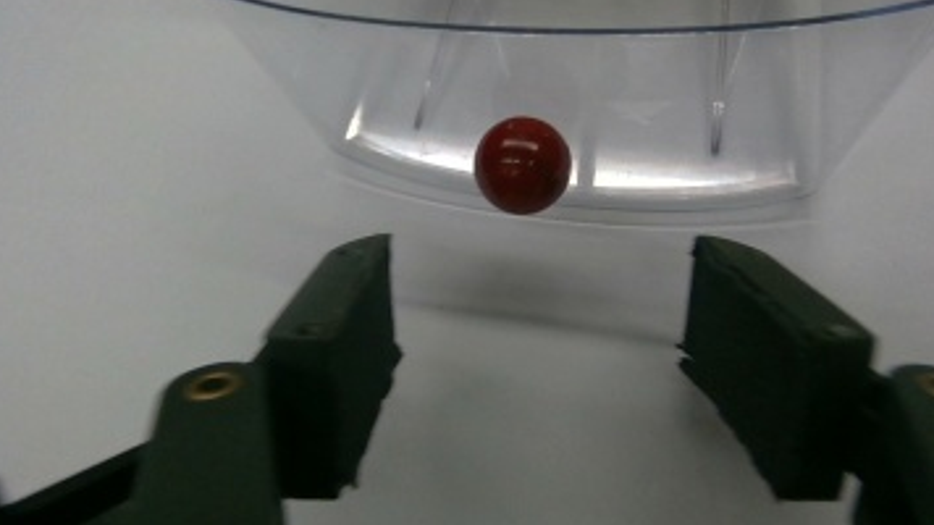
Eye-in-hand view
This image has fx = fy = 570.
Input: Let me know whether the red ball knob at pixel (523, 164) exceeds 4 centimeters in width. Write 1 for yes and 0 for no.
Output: 0
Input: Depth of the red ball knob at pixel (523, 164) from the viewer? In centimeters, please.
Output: 9.4 centimeters
